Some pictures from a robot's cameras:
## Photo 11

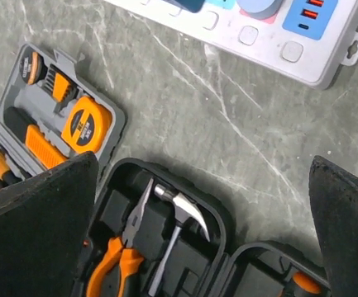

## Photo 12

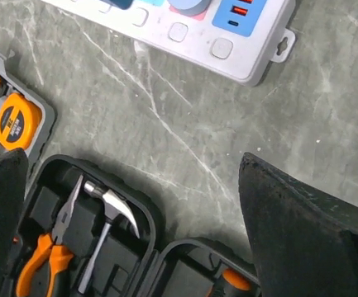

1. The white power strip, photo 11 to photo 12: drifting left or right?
left
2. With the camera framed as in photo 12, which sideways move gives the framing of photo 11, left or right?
left
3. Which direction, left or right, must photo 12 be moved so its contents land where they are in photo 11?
right
